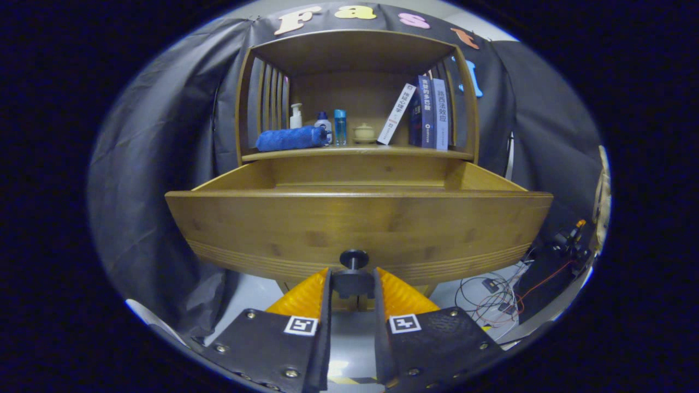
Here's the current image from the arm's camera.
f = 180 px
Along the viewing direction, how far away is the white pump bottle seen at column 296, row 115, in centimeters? 53.0
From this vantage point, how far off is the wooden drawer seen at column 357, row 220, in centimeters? 13.2
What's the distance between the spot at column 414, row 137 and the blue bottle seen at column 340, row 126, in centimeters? 24.7
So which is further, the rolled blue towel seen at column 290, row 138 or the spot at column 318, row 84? spot at column 318, row 84
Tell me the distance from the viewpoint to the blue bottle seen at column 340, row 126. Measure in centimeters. 54.5
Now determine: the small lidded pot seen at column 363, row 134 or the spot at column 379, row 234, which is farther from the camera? small lidded pot seen at column 363, row 134
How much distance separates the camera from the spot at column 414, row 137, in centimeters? 51.3
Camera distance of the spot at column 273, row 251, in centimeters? 15.1
